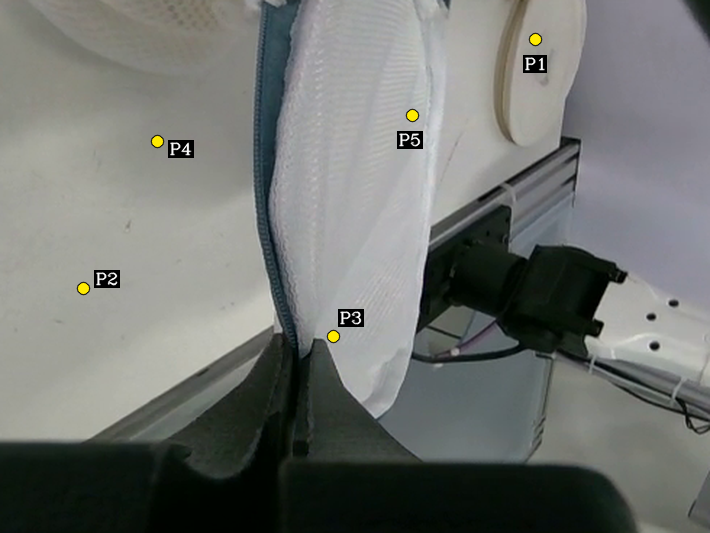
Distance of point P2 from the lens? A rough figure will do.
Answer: About 28 centimeters
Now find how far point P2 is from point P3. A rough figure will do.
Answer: About 18 centimeters
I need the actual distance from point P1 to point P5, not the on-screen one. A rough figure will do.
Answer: About 44 centimeters
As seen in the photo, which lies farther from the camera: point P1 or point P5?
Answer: Point P1
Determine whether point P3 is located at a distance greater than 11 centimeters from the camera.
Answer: Yes
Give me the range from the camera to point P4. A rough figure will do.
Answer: About 29 centimeters
